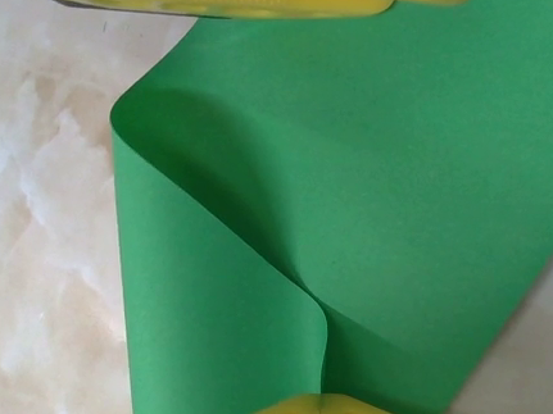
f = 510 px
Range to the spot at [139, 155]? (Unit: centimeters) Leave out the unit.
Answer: 12.5
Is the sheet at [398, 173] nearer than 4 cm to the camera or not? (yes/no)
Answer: no
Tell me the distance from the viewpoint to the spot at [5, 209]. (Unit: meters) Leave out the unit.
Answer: 0.156
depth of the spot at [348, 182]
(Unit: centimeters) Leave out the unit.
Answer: 9.8
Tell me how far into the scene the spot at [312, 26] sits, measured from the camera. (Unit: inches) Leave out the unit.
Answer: 4.2
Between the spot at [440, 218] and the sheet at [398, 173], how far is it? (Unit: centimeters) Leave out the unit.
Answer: 1.2
